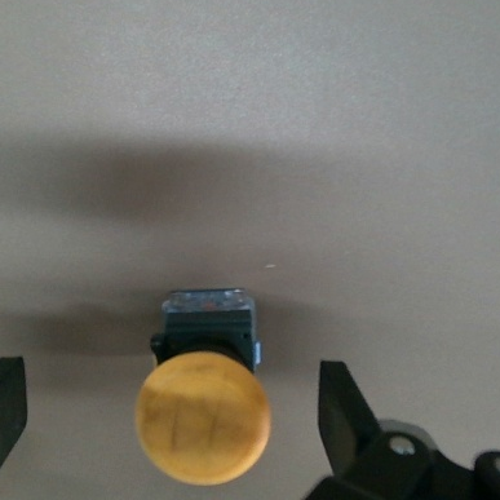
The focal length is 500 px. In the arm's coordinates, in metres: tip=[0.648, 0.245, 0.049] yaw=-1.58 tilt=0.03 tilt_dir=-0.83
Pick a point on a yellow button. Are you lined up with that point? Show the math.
Yellow button: at (200, 416)
Spot straight below the gripper: (177, 373)
Error right in the picture ≈ 0.008 m
Error up in the picture ≈ 0.000 m
Picture right, in the arm's axes = (cos(yaw), sin(yaw)) = (cos(-1.58), sin(-1.58)) = (-0.009, -1.000)
Picture up, in the arm's axes = (-sin(yaw), cos(yaw)) = (1.000, -0.009)
Move = error right * picture right + error up * picture up = 0.008 * (-0.009, -1.000) + 0.000 * (1.000, -0.009) = (0.000, -0.008) m
Target = tip + move = (0.648, 0.245) + (0.000, -0.008) = (0.648, 0.237) m
Distance to move = sqrt(0.000^2 + (-0.008)^2) = 0.008 m
Lined up (within 0.02 m)? 0.008 < 0.02, so yes
